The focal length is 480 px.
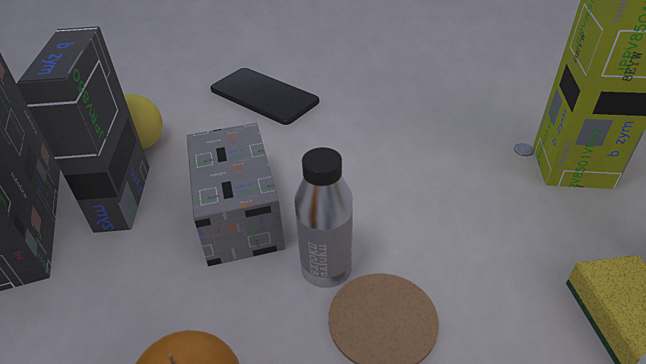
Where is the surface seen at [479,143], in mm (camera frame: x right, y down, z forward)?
(186, -46, 574)

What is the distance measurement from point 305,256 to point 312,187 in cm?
7.7

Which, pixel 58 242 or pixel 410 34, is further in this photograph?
pixel 410 34

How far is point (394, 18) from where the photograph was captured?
845 mm

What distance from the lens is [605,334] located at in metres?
0.37

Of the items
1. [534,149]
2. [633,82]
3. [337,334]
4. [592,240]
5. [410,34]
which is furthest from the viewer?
[410,34]

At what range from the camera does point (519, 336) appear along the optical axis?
1.267ft

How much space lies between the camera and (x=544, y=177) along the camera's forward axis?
1.702 feet

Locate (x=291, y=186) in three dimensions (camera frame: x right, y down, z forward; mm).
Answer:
(-34, 5, 528)

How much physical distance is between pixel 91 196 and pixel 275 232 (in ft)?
0.58

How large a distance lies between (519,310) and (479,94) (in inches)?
13.40

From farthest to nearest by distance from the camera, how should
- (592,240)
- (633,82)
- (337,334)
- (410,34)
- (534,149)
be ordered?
1. (410,34)
2. (534,149)
3. (592,240)
4. (633,82)
5. (337,334)

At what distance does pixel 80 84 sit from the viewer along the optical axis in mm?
396

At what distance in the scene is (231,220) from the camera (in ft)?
1.37

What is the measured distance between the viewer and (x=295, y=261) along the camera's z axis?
17.71 inches

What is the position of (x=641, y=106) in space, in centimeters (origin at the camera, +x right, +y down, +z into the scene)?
(29.1, -6.9, 44.1)

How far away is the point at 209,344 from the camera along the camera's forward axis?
0.32 metres

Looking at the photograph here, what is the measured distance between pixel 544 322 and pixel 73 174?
1.396ft

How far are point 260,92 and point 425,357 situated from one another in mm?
420

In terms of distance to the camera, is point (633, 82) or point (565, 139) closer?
point (633, 82)

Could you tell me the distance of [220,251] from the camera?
43.9 cm

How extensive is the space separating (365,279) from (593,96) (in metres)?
0.27

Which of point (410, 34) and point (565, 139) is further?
point (410, 34)
